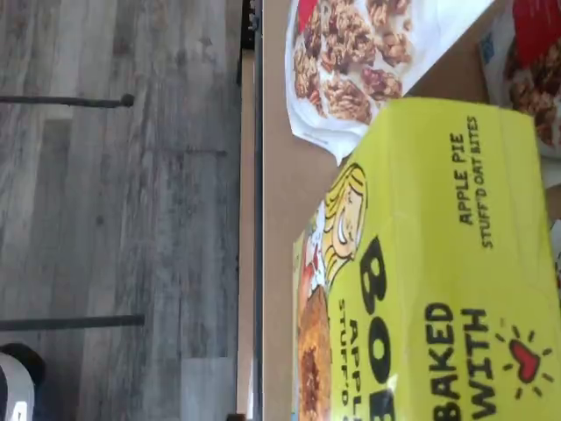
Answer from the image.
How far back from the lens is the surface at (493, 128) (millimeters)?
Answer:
159 mm.
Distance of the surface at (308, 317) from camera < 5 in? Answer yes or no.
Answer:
No.
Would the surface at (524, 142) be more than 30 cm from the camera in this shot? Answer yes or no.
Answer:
No.
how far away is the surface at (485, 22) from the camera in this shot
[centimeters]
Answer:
35.9 cm.
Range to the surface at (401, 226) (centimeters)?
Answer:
14.6 cm.
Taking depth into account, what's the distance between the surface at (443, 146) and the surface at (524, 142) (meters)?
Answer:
0.027 m.
